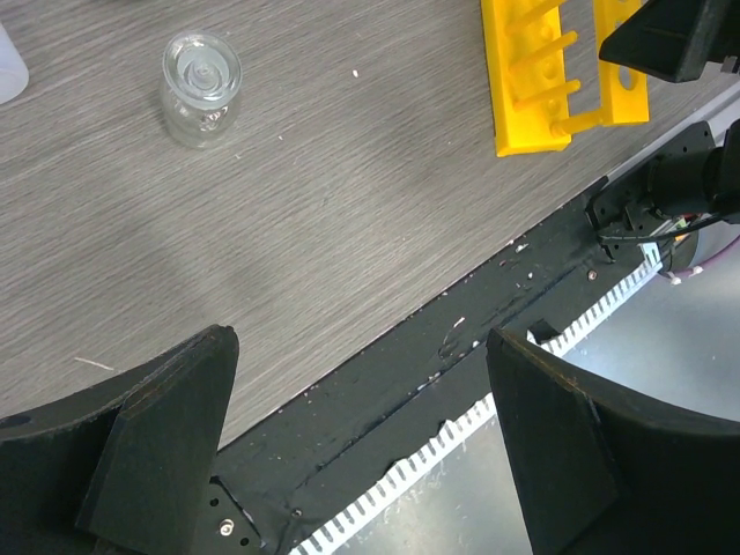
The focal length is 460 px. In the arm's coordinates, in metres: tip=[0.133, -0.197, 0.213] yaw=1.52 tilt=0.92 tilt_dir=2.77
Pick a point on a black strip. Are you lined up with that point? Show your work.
Black strip: pixel (312, 457)
Spot straight below the gripper: (260, 299)
Error right in the image: about 0.039 m
Error up in the image: about -0.125 m
Image right, in the arm's axes = (cos(yaw), sin(yaw)) = (cos(1.52), sin(1.52)) = (0.051, 0.999)
Image up, in the arm's axes = (-sin(yaw), cos(yaw)) = (-0.999, 0.051)
Move = error right * image right + error up * image up = 0.039 * (0.051, 0.999) + (-0.125) * (-0.999, 0.051) = (0.127, 0.033) m
Target = tip + move = (0.133, -0.197) + (0.127, 0.033) = (0.260, -0.164) m
Length of the move = sqrt(0.127^2 + 0.033^2) = 0.131 m
Lined up (within 0.02 m)? 0.131 >= 0.02, so no
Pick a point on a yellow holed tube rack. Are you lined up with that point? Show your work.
Yellow holed tube rack: pixel (525, 41)
Spot straight below the gripper: (260, 299)
Error right in the image: about 0.222 m
Error up in the image: about 0.221 m
Image right, in the arm's axes = (cos(yaw), sin(yaw)) = (cos(1.52), sin(1.52)) = (0.051, 0.999)
Image up, in the arm's axes = (-sin(yaw), cos(yaw)) = (-0.999, 0.051)
Move = error right * image right + error up * image up = 0.222 * (0.051, 0.999) + 0.221 * (-0.999, 0.051) = (-0.209, 0.233) m
Target = tip + move = (0.133, -0.197) + (-0.209, 0.233) = (-0.076, 0.036) m
Length of the move = sqrt((-0.209)^2 + 0.233^2) = 0.313 m
Lined up (within 0.02 m)? 0.313 >= 0.02, so no
